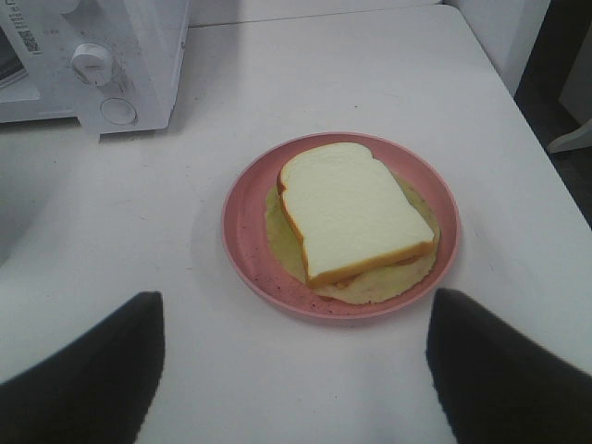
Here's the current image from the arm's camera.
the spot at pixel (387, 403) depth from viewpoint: 33 centimeters
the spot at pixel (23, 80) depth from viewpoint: 49 centimeters
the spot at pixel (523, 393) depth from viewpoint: 8 centimeters
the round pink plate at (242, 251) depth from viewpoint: 41 centimeters
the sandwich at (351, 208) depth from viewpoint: 38 centimeters
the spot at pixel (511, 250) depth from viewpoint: 41 centimeters
